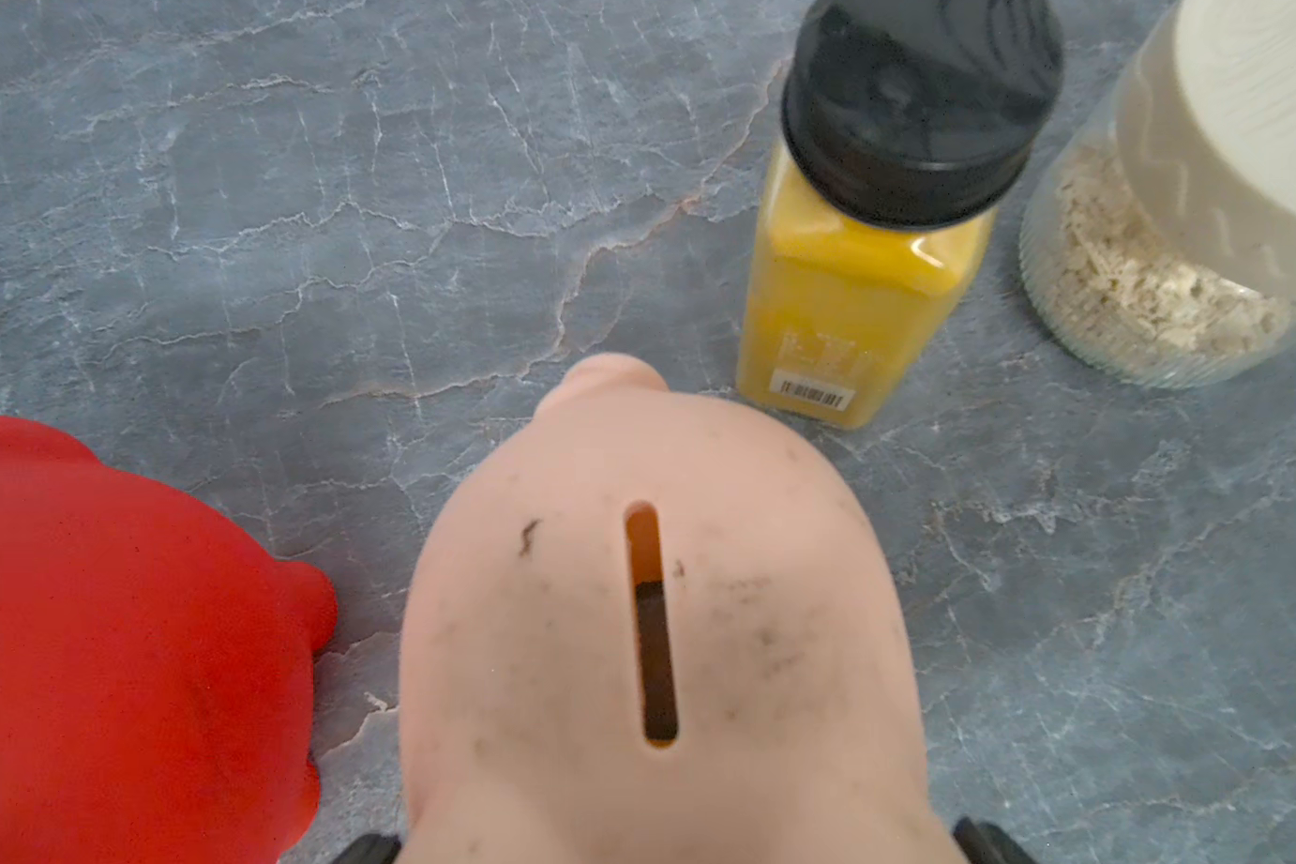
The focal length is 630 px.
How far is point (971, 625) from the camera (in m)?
0.18
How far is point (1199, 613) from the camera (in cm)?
18.2
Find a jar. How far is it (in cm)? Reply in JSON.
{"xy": [928, 50], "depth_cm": 9.9}
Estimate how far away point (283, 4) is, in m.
0.24
